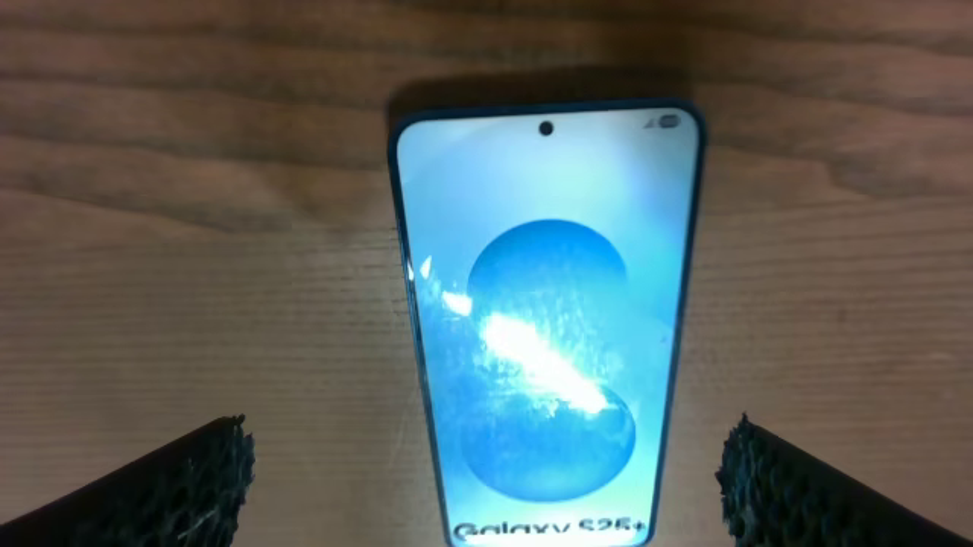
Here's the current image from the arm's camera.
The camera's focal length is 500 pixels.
The arm's lateral step to align the jaws with the phone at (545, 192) is 0.6 inches to the right.
In the gripper frame, the phone's up/down displacement from the approach line is 1.4 inches up.
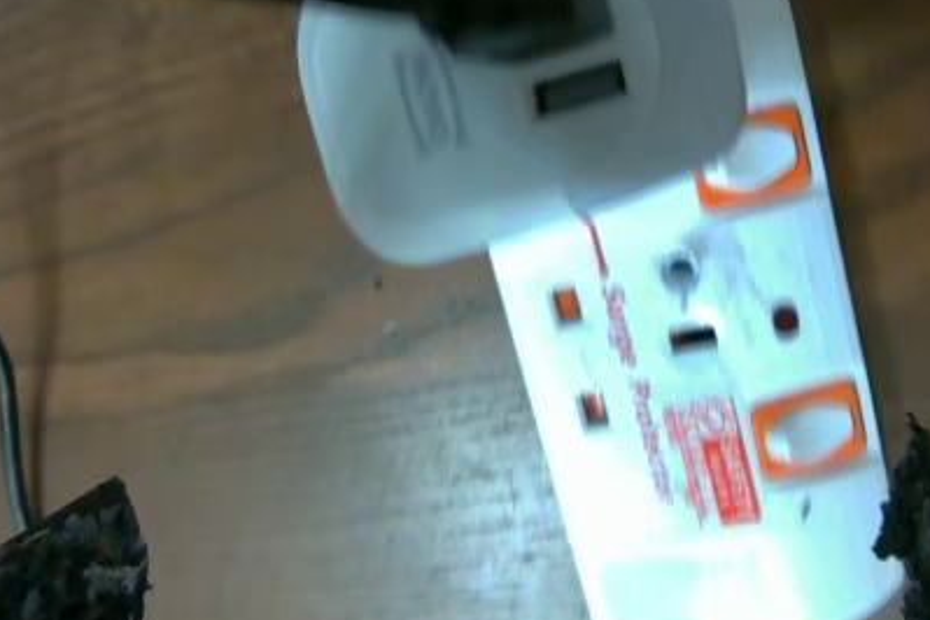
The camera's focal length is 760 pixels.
The arm's lateral step to align the jaws with the black plug is 0.1 inches to the right.
In the gripper frame, the black plug's up/down displacement from the approach line is 2.4 inches up.
